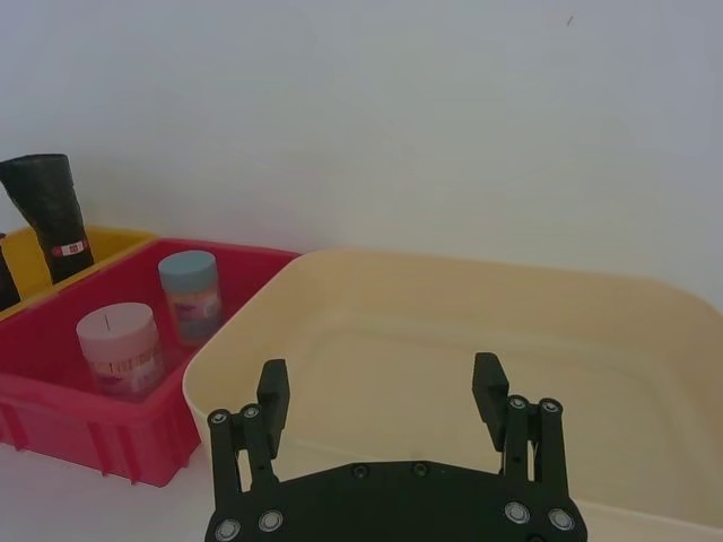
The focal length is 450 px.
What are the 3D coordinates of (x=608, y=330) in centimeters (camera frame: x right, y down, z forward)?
(22.0, 5.3, 39.6)

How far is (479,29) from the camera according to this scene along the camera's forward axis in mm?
343

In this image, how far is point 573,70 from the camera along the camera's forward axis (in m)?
0.338

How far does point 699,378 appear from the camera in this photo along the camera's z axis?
0.344m

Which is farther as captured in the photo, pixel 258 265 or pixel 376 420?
pixel 258 265

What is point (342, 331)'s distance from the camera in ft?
1.454

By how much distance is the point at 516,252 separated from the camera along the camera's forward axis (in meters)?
0.408

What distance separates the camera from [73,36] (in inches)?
17.14

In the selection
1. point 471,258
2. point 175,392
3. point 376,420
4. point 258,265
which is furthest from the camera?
point 258,265

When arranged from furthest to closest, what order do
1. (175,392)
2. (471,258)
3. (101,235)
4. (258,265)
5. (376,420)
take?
(101,235)
(258,265)
(471,258)
(376,420)
(175,392)

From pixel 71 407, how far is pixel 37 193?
10.07 inches

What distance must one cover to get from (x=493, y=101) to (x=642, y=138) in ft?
0.389

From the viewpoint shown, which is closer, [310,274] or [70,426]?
[70,426]

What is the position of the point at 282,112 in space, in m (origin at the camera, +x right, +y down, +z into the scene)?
(-0.075, -0.149, 0.414)

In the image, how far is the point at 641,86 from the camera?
33.0 centimetres

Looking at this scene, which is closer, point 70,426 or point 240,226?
point 70,426

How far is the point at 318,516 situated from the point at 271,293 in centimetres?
28.5

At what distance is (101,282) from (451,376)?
0.330 metres

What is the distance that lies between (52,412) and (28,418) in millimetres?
40

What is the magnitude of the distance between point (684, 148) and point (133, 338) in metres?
0.427

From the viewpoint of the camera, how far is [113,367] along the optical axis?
0.300m

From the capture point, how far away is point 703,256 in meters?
0.365

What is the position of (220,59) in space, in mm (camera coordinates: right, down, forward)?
(-132, -196, 407)
